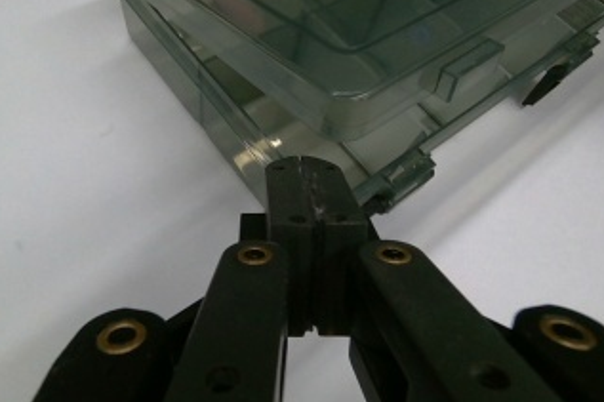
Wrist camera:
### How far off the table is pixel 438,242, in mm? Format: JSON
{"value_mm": 0}

